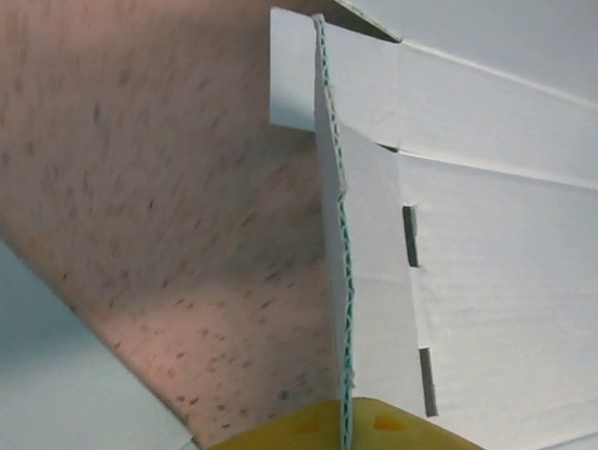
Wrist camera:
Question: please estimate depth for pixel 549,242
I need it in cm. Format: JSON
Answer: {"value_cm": 19.4}

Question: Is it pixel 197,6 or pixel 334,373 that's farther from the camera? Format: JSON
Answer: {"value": "pixel 197,6"}

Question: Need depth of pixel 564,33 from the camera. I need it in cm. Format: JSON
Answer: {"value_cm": 24.3}

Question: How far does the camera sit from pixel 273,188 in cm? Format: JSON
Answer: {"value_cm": 19.9}

